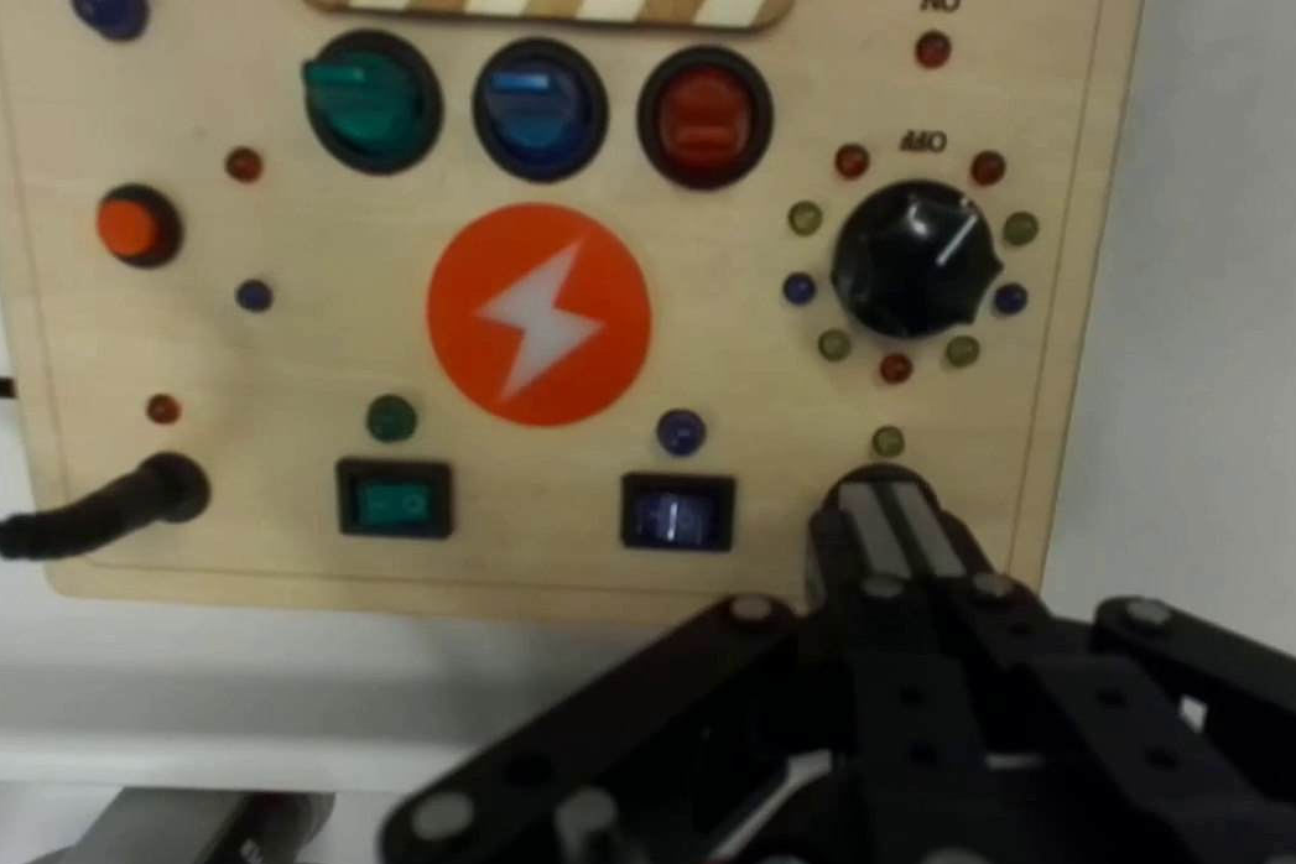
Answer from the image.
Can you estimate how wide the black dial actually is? roughly 2.6 centimeters
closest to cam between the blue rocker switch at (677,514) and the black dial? The black dial, by the look of it.
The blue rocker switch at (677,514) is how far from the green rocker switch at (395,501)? ~5.2 centimeters
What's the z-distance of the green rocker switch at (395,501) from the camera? It's 16.8 centimeters away.
